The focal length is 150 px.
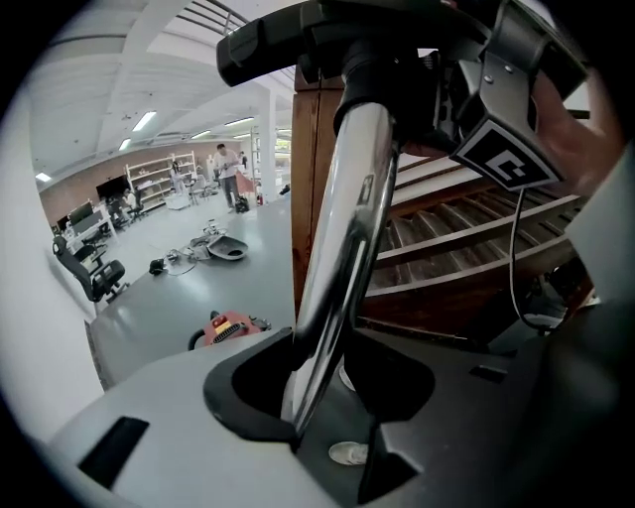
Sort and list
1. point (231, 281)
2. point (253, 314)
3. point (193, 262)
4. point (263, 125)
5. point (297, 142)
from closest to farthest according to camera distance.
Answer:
1. point (297, 142)
2. point (253, 314)
3. point (231, 281)
4. point (193, 262)
5. point (263, 125)

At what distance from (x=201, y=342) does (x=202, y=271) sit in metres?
0.868

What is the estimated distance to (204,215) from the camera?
9.770 feet

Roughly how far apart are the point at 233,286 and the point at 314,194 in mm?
1102

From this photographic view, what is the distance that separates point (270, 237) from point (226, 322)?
1.494 m

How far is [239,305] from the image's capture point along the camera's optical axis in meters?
1.028

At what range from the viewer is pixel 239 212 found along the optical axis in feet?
9.517

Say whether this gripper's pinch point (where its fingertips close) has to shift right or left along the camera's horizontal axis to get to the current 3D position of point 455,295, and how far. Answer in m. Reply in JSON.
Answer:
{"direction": "right", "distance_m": 0.727}

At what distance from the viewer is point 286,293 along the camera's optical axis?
3.812 feet

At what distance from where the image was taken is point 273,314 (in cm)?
99.6

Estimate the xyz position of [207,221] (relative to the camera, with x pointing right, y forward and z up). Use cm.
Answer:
(-228.9, 269.4, 69.9)

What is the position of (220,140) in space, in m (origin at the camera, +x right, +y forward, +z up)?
(-3.065, 3.575, 3.645)

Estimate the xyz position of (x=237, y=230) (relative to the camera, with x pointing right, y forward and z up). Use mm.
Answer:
(-1185, 2060, 364)

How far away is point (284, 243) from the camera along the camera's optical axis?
5.833ft

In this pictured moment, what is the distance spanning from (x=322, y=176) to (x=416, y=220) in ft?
4.286

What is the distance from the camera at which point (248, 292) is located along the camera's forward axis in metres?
1.137

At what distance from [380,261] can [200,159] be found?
6.270 m

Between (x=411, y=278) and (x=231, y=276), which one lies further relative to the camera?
(x=231, y=276)

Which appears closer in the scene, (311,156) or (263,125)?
(311,156)

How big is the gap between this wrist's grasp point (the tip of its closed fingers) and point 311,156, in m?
0.450

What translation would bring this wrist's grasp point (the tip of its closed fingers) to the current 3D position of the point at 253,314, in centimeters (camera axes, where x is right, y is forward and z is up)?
(-46.3, 87.1, -36.6)

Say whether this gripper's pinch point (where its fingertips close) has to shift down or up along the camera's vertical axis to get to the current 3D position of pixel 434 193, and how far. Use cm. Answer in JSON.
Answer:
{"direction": "up", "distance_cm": 24.2}

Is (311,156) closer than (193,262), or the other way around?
(311,156)

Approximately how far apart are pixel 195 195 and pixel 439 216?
19.971 ft

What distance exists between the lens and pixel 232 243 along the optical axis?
1565 millimetres

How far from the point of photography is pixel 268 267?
4.621 feet

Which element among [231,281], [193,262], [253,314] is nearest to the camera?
[253,314]
